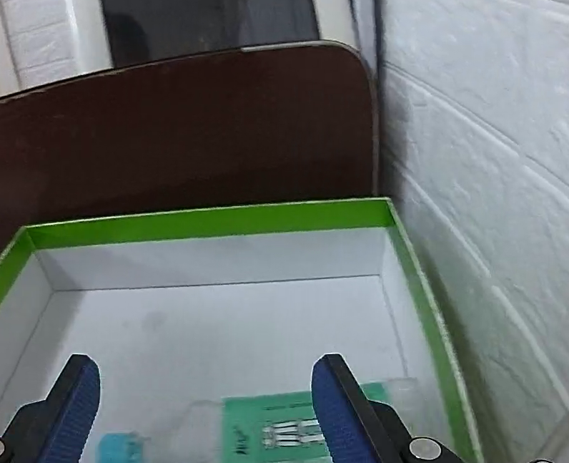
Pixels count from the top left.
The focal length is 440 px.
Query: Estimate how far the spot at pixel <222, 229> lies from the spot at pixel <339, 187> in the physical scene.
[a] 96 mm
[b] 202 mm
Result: a
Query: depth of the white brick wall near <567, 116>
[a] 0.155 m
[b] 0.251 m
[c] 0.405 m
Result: a
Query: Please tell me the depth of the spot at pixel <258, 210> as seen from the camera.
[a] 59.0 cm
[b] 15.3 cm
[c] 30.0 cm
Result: c
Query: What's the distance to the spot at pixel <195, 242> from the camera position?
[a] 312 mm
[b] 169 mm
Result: a
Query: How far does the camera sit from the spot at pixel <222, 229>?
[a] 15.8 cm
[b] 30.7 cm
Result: b
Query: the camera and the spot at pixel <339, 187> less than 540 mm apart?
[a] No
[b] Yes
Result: b
